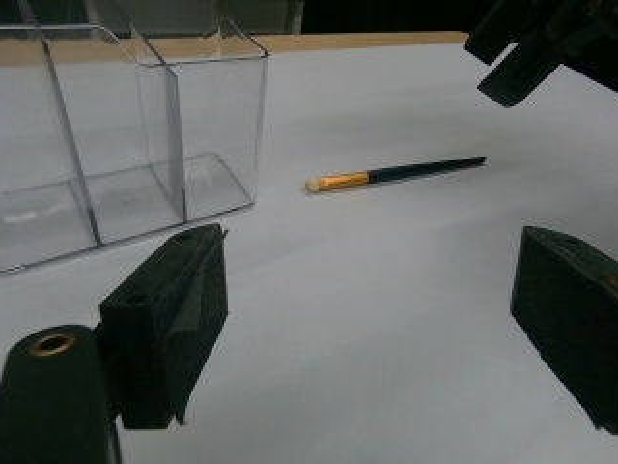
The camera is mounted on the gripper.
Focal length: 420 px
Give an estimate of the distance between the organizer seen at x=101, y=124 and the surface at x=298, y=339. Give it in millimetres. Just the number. 116
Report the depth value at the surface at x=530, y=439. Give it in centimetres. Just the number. 16.2
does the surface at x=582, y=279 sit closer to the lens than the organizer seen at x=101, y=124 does yes
